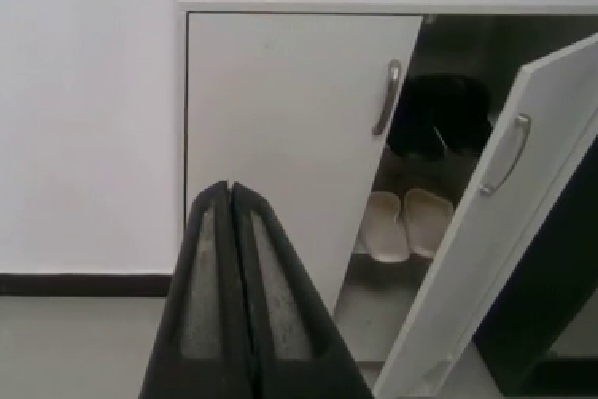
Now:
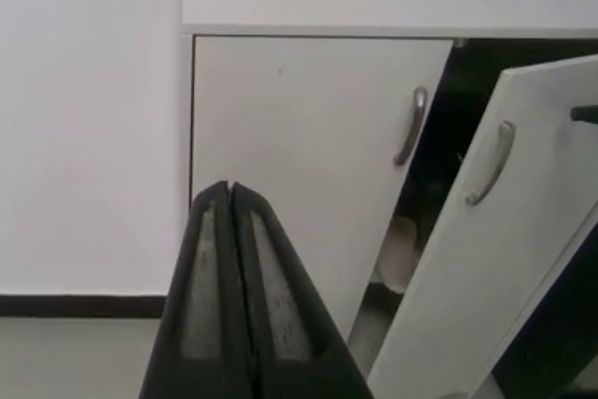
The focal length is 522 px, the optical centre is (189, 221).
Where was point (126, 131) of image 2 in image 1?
[126, 112]
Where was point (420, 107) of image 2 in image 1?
[394, 80]
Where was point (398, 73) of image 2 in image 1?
[374, 49]
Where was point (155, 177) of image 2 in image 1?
[153, 157]
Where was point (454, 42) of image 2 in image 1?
[423, 18]
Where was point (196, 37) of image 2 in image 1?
[190, 14]
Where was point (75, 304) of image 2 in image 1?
[77, 283]
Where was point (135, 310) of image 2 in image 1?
[134, 289]
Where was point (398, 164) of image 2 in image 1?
[375, 134]
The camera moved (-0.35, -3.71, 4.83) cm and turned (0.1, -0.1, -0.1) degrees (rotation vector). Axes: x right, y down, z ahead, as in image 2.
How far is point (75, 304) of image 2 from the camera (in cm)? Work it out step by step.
Match in image 1: (77, 283)
Lens distortion: small
With the camera's turn undone = (77, 283) rotated by (-0.1, 0.1, 0.1) degrees = (78, 284)
Shift in y = 284 - 304 = -20 px
Pixels from centre = 284 - 221 = 63 px
Depth = (focal length * move down - pixels from centre * move ahead) / shift = (522 * (-3.71) - 63 * 4.83) / (-20) = (-1936.62 - 304.29) / (-20) = -2240.91 / (-20) = 112.0 cm
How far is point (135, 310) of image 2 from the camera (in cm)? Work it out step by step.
Match in image 1: (134, 289)
Lens distortion: small
With the camera's turn undone = (134, 289) rotated by (-0.1, 0.1, 0.1) degrees = (135, 290)
Shift in y = 290 - 310 = -20 px
Pixels from centre = 290 - 221 = 69 px
Depth = (focal length * move down - pixels from centre * move ahead) / shift = (522 * (-3.71) - 69 * 4.83) / (-20) = (-1936.62 - 333.27) / (-20) = -2269.89 / (-20) = 113.5 cm
